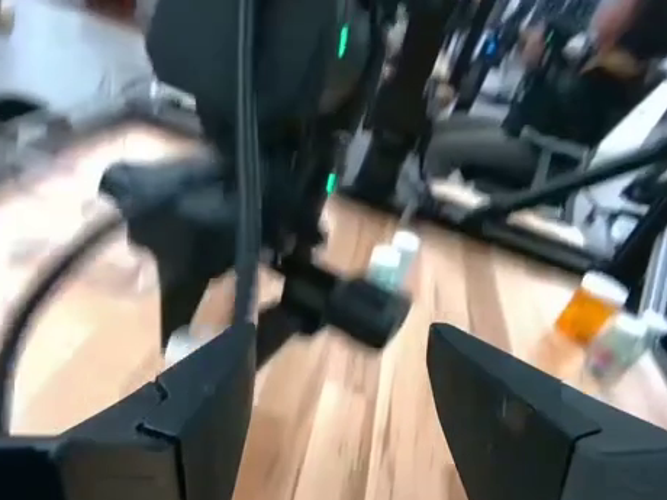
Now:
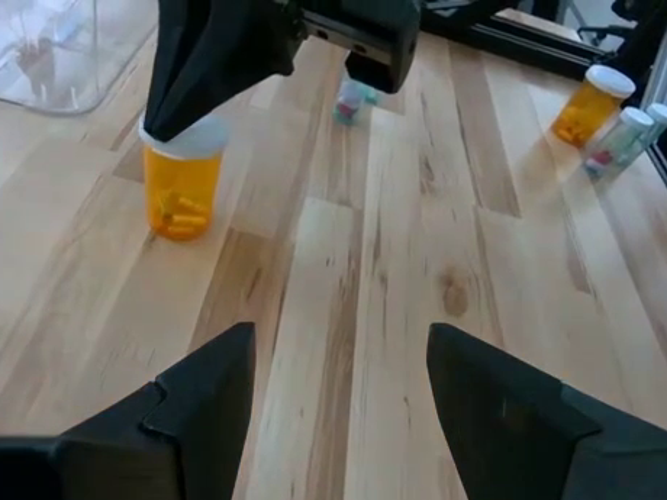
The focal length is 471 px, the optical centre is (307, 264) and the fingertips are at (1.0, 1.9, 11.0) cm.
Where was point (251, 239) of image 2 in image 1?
[272, 421]
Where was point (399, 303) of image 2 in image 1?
[404, 493]
